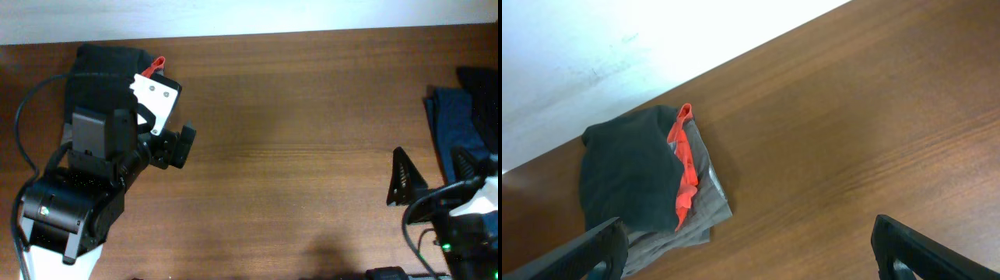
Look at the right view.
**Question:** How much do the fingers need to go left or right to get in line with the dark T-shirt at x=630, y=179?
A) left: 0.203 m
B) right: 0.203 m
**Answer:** A

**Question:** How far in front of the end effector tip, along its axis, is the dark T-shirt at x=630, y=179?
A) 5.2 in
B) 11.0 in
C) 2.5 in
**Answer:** B

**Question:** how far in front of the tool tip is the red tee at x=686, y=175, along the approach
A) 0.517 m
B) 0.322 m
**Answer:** B

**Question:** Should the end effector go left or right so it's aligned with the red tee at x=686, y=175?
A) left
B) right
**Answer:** A

